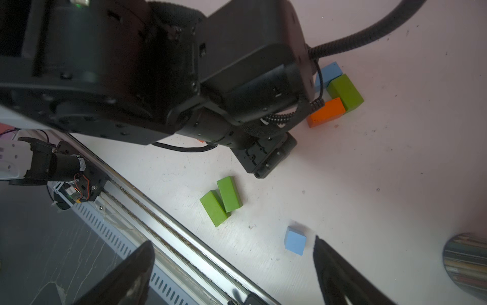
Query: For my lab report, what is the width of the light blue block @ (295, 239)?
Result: Roughly 1.4 inches.
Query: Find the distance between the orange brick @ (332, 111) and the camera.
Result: Around 12.6 inches.
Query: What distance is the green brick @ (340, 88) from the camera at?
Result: That's 12.8 inches.
